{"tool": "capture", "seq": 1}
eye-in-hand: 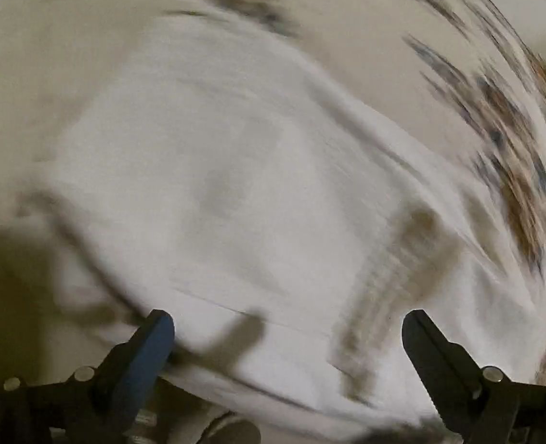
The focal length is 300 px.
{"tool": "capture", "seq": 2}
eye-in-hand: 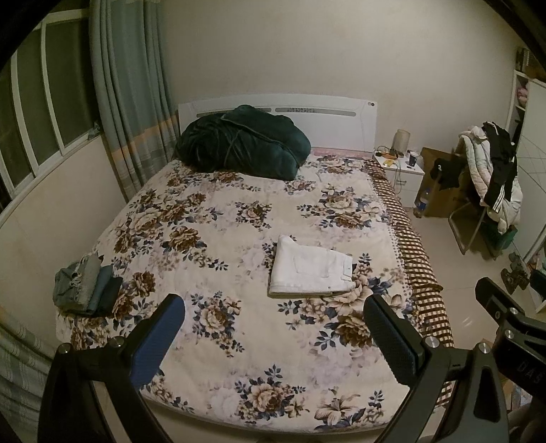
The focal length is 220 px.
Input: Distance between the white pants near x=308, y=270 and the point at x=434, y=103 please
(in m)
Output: ~1.960 m
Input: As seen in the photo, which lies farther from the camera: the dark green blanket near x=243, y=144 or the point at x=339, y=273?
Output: the dark green blanket near x=243, y=144
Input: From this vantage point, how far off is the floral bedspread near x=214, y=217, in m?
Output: ~1.028 m
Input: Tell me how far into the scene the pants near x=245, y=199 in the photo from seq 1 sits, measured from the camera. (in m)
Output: ~0.185 m
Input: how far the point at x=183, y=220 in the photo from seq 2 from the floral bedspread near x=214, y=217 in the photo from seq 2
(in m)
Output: ~0.166 m
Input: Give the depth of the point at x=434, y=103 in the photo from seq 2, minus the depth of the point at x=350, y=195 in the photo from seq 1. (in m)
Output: 1.145 m
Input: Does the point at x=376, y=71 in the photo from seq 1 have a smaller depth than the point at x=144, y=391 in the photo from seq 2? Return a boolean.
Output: true
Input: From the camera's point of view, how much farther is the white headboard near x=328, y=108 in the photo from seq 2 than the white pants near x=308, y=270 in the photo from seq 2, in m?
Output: ~0.831 m
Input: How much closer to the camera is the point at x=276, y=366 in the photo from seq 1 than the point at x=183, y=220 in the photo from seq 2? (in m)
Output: 0.842 m
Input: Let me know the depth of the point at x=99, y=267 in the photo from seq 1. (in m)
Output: ~0.151 m
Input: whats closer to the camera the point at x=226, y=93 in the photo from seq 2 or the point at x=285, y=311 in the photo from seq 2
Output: the point at x=285, y=311 in the photo from seq 2
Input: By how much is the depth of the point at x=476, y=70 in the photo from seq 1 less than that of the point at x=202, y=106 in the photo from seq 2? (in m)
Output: 1.315 m
